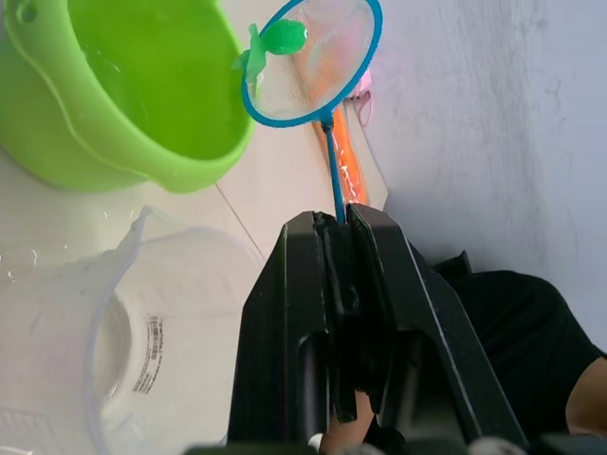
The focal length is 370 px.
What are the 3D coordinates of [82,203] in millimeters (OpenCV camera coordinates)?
(-129, -12, 215)

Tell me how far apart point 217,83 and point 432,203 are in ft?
2.23

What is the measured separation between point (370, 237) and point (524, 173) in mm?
768

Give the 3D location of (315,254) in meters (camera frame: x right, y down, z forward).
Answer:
(0.002, 0.005, 0.067)

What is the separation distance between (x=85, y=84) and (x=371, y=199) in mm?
626

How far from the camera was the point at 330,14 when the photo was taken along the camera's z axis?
0.616 ft

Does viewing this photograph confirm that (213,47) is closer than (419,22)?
Yes

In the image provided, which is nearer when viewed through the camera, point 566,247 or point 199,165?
point 199,165

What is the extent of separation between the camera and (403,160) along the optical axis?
764 millimetres

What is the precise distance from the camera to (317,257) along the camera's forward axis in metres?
0.07

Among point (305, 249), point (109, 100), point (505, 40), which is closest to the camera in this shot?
point (305, 249)

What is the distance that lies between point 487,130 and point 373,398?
2.384ft

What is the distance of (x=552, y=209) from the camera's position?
0.74 m

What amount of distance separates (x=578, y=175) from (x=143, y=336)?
0.76 meters

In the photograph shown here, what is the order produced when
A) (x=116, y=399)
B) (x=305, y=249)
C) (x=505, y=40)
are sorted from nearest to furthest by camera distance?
(x=305, y=249) < (x=116, y=399) < (x=505, y=40)

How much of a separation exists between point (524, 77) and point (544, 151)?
0.15 metres

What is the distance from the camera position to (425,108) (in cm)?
68.9

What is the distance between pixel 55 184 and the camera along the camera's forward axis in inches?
7.94

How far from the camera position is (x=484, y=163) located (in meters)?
0.72

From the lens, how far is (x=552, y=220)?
753mm

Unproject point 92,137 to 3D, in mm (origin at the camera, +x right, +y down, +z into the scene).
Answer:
(-84, -35, 147)

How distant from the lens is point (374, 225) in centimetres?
7.2

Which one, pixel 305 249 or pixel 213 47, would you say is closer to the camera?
pixel 305 249
